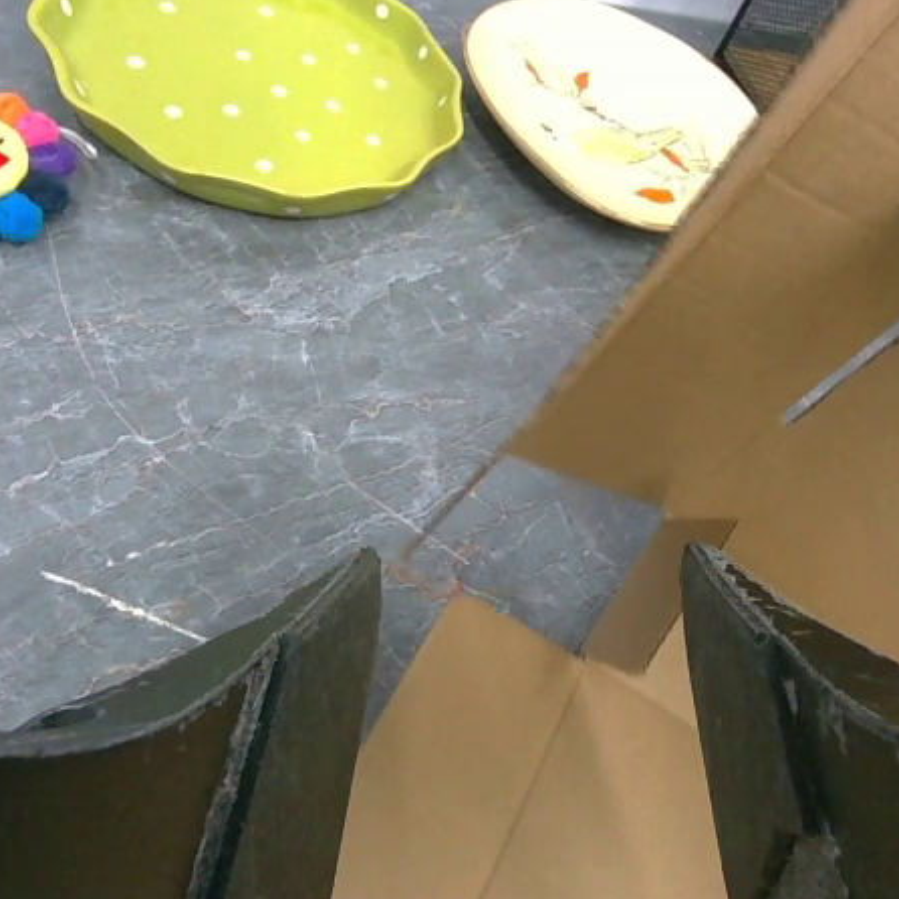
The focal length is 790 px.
Q1. Where does the green plate at (275, 99) sit laterally compared with the fingertips?
A1. Left 12.7 cm.

Q2. how much further does the gripper need to advance to be level with the green plate at (275, 99)
A2. About 30.2 cm.

